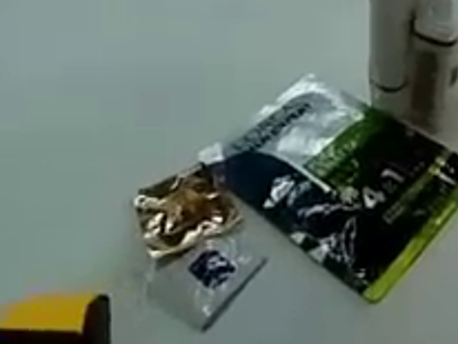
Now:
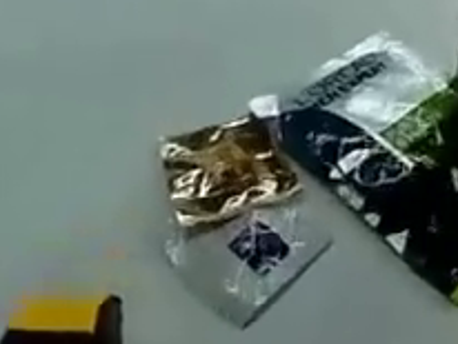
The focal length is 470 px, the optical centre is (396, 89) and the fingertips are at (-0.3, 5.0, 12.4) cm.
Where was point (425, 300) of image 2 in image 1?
[344, 300]
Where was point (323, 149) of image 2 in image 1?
[258, 184]
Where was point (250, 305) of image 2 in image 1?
[206, 313]
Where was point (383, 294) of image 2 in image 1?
[310, 298]
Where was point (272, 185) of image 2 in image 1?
[218, 219]
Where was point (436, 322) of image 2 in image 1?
[355, 319]
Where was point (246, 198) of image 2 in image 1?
[200, 231]
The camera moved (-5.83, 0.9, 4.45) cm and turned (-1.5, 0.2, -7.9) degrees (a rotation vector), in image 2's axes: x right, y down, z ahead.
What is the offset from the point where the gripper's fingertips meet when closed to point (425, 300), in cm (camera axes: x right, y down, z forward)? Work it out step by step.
Same point in image 1: (344, 300)
Lens distortion: too large to triangulate
Estimated depth: about 19.6 cm
Right of the camera: about 1.3 cm
Down from the camera: about 9.5 cm
Offset = (right, down, depth) - fingertips = (1.3, 9.5, 19.6) - (-0.3, 5.0, 12.4) = (1.6, 4.5, 7.2) cm
Is that point where the fingertips would close? no
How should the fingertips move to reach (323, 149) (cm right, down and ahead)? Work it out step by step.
Same point in image 1: (258, 184)
Lens distortion: too large to triangulate
Estimated depth: about 24.7 cm
Right of the camera = (x - centre x) * depth / focal length = (323 - 396) * 24.7 / 470 = -3.8 cm
Down from the camera = (y - centre y) * depth / focal length = (149 - 89) * 24.7 / 470 = 3.2 cm
Offset = (right, down, depth) - fingertips = (-3.8, 3.2, 24.7) - (-0.3, 5.0, 12.4) = (-3.5, -1.8, 12.3) cm
Is that point where the fingertips would close? no
